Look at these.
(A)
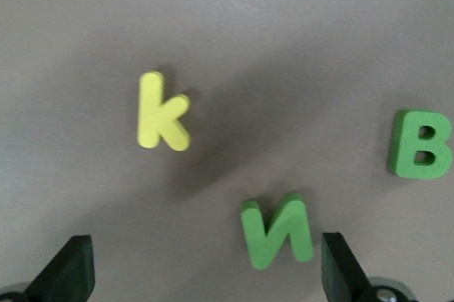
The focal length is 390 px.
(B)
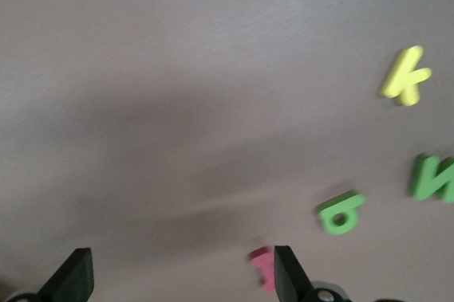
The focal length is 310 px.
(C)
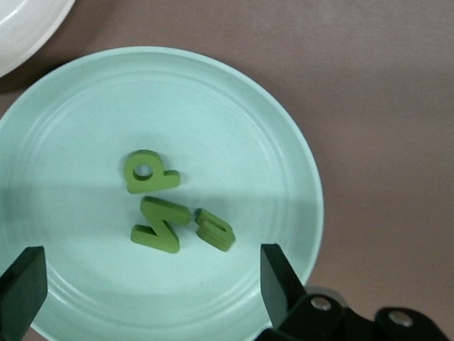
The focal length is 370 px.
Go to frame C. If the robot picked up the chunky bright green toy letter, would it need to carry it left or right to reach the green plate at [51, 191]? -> Left.
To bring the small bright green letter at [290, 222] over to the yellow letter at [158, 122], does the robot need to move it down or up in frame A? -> Up.
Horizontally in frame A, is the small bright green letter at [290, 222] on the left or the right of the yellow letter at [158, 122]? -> Right.
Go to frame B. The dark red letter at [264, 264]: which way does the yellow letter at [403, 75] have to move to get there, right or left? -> Left.
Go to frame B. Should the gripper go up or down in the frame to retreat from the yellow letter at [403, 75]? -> Down.
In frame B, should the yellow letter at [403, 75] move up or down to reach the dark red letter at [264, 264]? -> Down.
